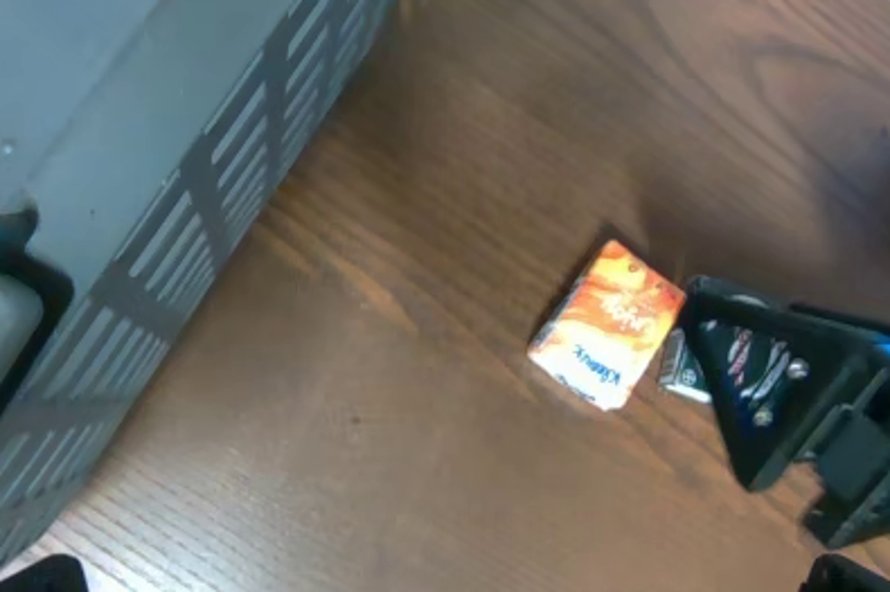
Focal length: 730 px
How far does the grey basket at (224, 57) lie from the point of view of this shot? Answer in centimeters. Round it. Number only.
18

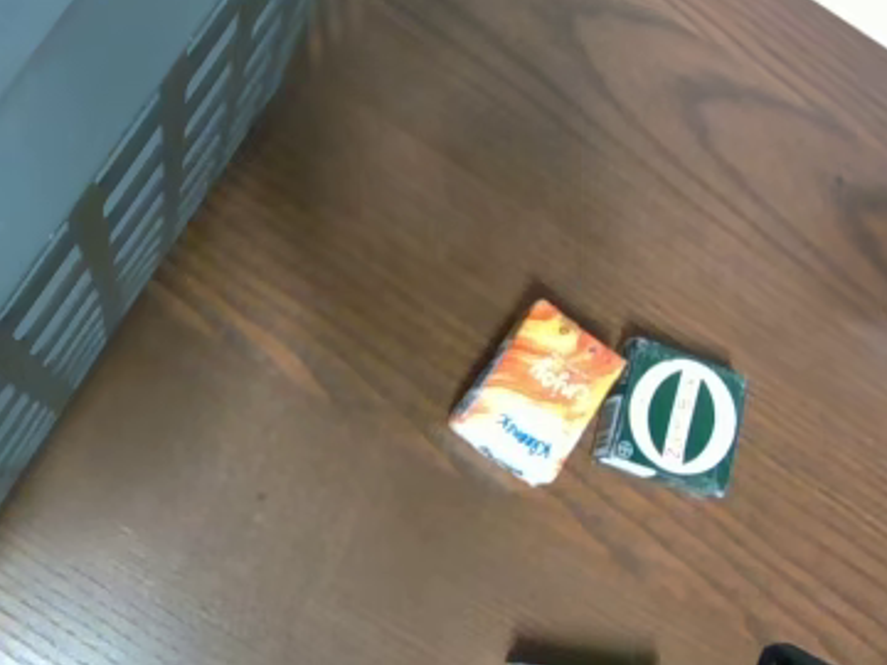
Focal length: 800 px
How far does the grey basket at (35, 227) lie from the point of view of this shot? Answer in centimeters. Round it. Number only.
18

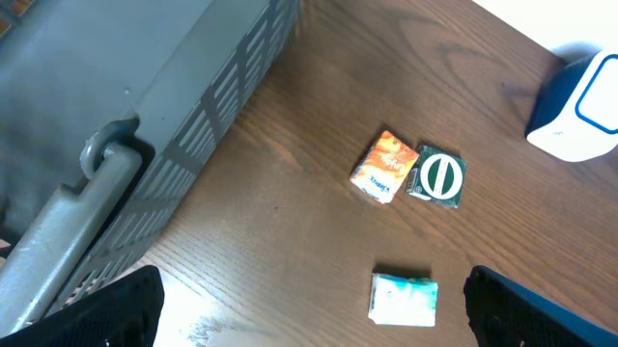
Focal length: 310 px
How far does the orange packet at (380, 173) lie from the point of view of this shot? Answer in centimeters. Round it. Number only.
37

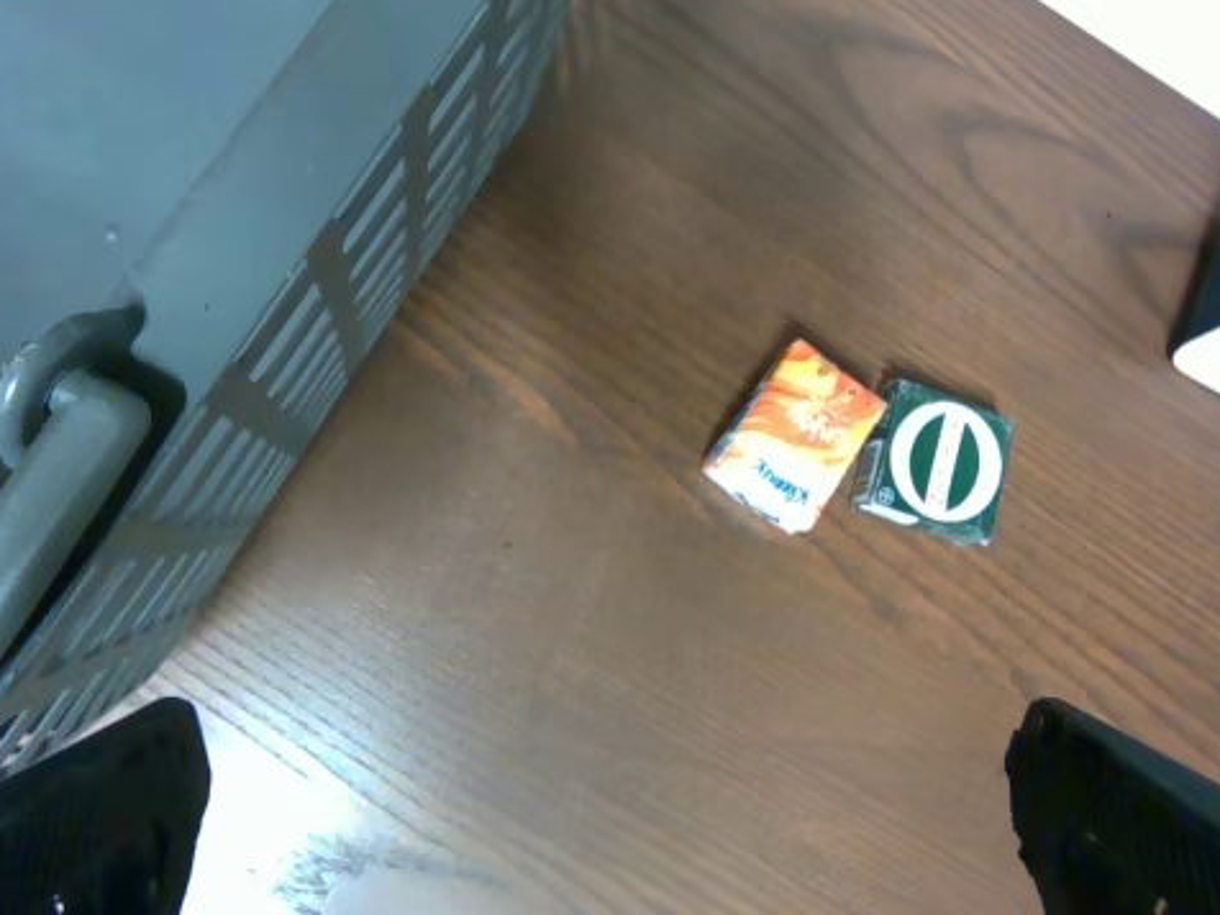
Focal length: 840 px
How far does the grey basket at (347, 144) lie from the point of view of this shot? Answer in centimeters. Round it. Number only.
18

